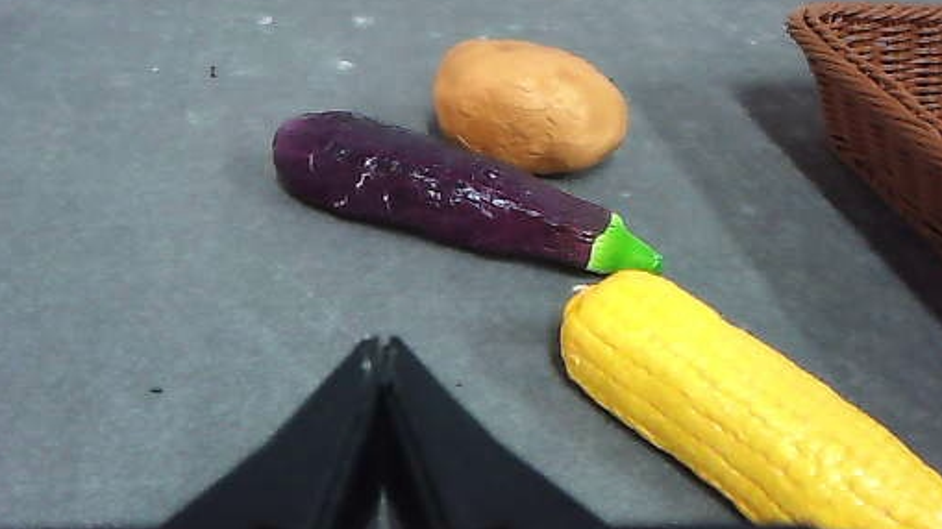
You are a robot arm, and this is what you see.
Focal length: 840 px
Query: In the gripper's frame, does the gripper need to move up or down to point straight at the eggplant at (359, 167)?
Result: down
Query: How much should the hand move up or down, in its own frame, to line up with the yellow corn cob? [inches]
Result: 2.9 down
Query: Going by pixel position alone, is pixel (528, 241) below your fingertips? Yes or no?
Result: no
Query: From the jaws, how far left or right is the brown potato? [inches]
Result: 2.7 to the right
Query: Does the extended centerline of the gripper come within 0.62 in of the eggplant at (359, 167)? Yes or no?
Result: no
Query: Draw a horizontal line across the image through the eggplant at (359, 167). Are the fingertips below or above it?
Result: below
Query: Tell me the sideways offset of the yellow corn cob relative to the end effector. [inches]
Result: 4.4 to the right
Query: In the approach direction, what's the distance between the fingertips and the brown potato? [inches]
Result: 9.8
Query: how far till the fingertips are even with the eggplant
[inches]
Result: 8.4
